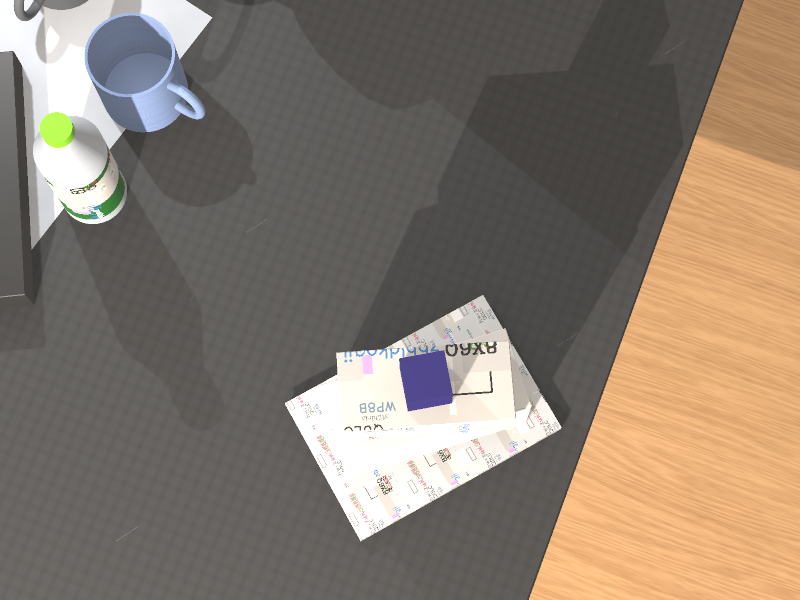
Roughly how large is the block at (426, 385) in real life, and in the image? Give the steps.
True size ≈ 4.7 cm
Edges: (421, 354), (430, 406)
Size in the image = √((430 - 421)² + (406 - 354)²) = 53 px
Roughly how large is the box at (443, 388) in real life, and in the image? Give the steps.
True size ≈ 15.5 cm
Edges: (339, 396), (512, 384)
Size in the image = √((512 - 339)² + (396 - 384)²) = 173 px
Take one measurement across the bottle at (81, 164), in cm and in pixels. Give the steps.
True size ≈ 6.6 cm
Edges: (50, 186), (107, 147)
Size in the image = √((107 - 50)² + (186 - 147)²) = 69 px
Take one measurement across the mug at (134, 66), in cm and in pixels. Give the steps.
True size ≈ 12.3 cm
Edges: (112, 17), (163, 127)
Size in the image = √((163 - 112)² + (127 - 17)²) = 121 px
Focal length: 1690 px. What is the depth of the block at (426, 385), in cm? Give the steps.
Depth = focal length × true size / size in the image = 1690 × 4.7 / 53 = 149.9 cm
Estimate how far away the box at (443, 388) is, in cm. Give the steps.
Depth = focal length × true size / size in the image = 1690 × 15.5 / 173 = 151.4 cm
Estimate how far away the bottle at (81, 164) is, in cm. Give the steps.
Depth = focal length × true size / size in the image = 1690 × 6.6 / 69 = 161.7 cm
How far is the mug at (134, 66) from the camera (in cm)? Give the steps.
Depth = focal length × true size / size in the image = 1690 × 12.3 / 121 = 171.8 cm
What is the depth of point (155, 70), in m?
1.74
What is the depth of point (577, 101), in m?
1.74
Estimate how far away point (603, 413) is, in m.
2.38
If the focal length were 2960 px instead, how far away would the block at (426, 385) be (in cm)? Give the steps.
Depth = focal length × true size / size in the image = 2960 × 4.7 / 53 = 262.5 cm
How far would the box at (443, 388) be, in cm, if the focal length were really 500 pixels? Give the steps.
Depth = focal length × true size / size in the image = 500 × 15.5 / 173 = 44.8 cm
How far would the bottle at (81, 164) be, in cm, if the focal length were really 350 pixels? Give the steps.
Depth = focal length × true size / size in the image = 350 × 6.6 / 69 = 33.5 cm
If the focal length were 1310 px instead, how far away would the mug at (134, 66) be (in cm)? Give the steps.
Depth = focal length × true size / size in the image = 1310 × 12.3 / 121 = 133.2 cm
